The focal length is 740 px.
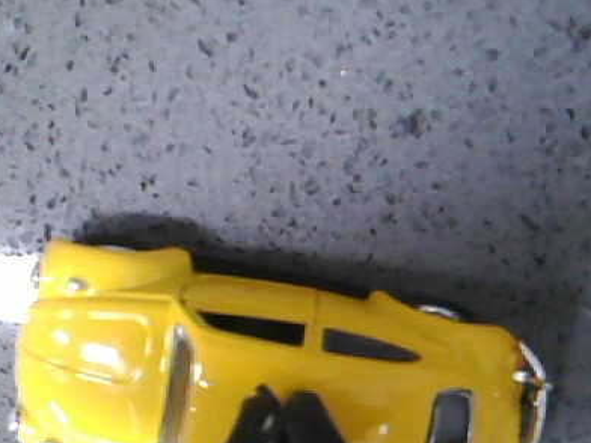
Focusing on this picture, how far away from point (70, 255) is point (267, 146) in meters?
0.047

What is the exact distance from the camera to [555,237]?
0.524ft

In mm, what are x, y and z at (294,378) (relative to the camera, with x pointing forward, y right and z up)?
(124, 0, -27)

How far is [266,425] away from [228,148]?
7.4 cm

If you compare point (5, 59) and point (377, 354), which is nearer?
point (377, 354)

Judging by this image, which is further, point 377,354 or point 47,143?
point 47,143

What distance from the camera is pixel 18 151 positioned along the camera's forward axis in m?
0.161

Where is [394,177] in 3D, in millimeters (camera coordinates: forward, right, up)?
(159, 21, 10)

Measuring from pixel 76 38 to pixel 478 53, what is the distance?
0.084 m

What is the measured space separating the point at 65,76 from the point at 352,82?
0.200 ft

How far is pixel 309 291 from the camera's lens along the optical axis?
0.142m

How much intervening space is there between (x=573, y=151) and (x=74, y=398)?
0.367 feet

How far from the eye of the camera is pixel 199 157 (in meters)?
0.160

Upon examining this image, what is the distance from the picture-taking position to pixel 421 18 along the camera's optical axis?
0.509 ft

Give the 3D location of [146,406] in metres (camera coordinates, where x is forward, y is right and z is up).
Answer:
(0.128, -0.026, -0.032)

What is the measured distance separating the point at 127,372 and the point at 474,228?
0.079 metres

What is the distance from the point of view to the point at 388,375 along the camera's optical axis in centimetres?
12.8

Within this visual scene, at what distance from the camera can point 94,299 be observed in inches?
5.33

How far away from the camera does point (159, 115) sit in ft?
0.522

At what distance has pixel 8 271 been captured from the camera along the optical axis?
16.4 cm

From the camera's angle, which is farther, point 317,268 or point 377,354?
point 317,268
